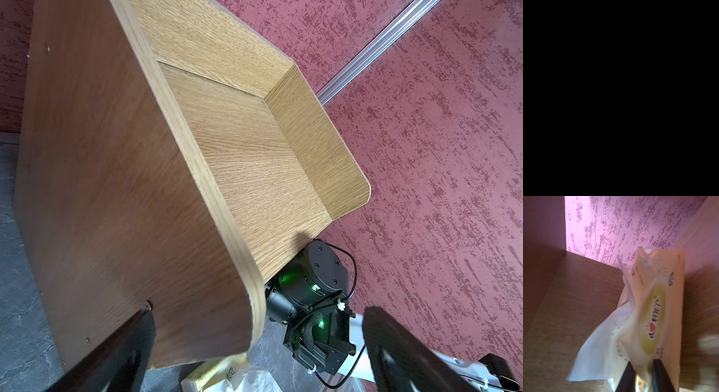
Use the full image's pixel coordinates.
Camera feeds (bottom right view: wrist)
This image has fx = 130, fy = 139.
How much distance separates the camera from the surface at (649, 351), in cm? 8.8cm
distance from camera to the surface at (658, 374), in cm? 7.4cm
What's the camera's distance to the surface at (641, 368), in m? 0.082m
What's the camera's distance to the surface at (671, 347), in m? 0.090m
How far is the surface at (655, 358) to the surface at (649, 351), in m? 0.005m
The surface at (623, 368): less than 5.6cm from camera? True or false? false
